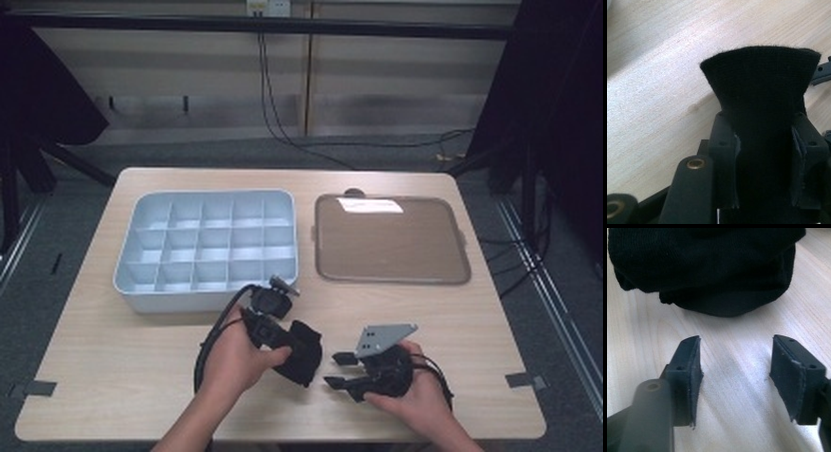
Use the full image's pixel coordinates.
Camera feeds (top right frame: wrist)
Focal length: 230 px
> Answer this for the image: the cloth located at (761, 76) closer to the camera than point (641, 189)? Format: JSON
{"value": true}
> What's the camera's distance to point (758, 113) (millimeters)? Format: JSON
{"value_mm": 84}
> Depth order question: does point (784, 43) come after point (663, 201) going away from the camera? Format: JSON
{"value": true}
